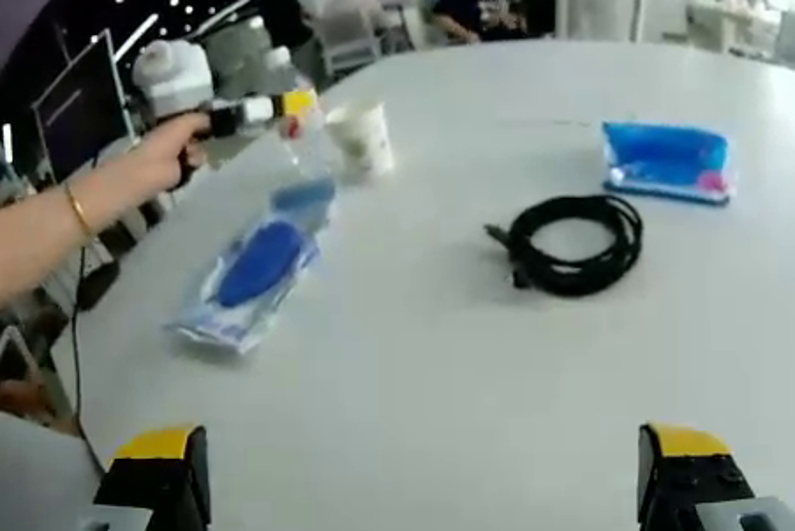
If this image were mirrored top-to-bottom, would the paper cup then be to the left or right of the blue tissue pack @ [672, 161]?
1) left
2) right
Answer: 1) left
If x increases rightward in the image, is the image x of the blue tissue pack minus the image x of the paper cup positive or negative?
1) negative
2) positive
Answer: 2) positive
